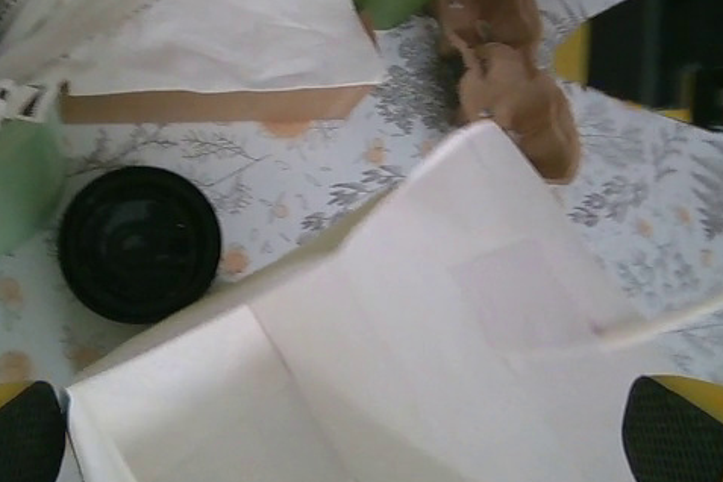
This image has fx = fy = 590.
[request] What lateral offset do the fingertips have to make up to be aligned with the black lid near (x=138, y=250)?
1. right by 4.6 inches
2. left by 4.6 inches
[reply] 2
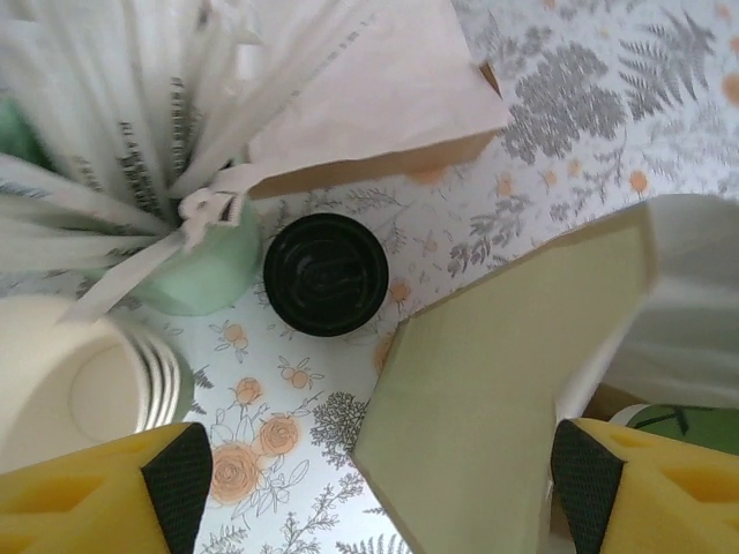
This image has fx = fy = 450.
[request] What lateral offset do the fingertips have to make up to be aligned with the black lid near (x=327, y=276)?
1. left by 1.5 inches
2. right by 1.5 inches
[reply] 1
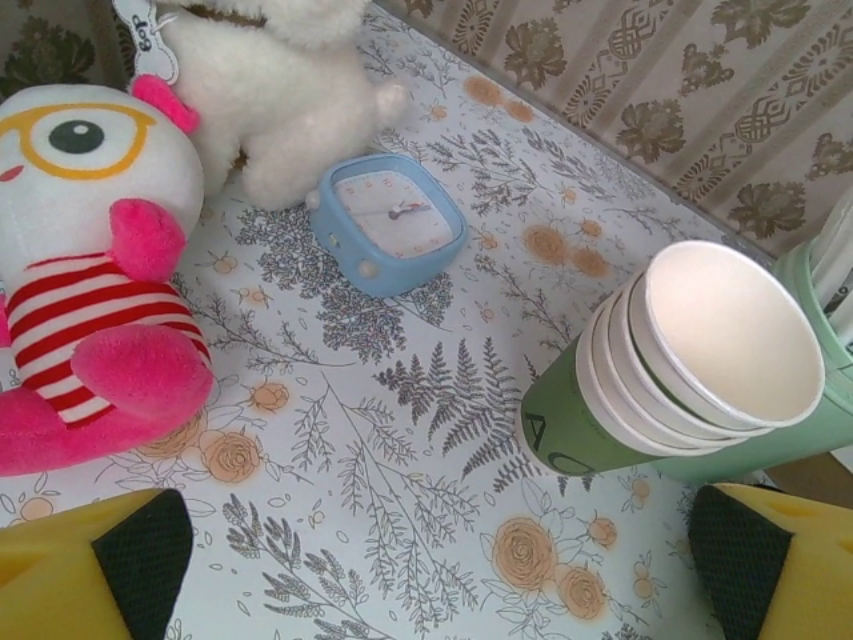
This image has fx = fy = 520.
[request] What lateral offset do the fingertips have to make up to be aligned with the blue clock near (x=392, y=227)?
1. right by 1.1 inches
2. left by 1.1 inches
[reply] 2
